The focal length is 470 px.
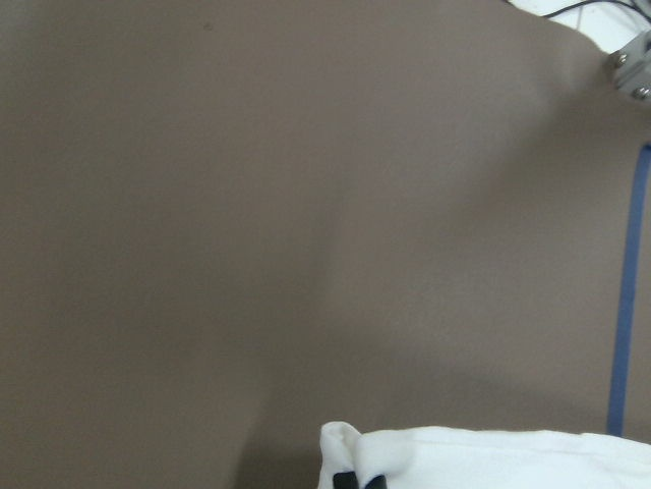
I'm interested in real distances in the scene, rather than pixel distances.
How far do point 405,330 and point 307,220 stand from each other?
0.235ft

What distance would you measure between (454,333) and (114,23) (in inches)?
9.12

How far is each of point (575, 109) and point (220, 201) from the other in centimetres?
23.0

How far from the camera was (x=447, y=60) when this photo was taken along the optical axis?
0.934ft

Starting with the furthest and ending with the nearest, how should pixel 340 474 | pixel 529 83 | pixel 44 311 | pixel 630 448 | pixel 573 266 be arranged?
1. pixel 529 83
2. pixel 573 266
3. pixel 630 448
4. pixel 44 311
5. pixel 340 474

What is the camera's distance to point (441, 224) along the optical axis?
25.2cm

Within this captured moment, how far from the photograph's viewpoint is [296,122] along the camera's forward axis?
248mm

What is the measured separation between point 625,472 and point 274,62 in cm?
26.3

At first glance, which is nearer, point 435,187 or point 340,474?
point 340,474

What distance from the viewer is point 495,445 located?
0.630 feet

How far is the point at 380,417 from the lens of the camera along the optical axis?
21.4 cm

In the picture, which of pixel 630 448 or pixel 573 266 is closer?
pixel 630 448

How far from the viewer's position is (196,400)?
19.8 centimetres

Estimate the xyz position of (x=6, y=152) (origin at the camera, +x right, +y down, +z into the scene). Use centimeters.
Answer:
(-14.2, -4.2, 20.9)

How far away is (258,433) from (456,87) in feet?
0.717

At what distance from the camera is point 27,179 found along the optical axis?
20.8cm

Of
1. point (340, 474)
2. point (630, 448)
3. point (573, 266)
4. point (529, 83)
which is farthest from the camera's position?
point (529, 83)

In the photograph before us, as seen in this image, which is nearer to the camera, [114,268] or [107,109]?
[114,268]

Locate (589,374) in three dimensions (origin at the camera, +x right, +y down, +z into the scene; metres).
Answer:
(0.138, 0.067, 0.248)

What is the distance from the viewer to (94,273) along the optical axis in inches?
8.00

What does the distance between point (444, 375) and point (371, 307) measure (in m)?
0.048

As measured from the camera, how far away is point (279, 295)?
220 mm

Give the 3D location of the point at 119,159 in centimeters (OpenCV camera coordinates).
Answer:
(-9.6, -4.1, 22.0)
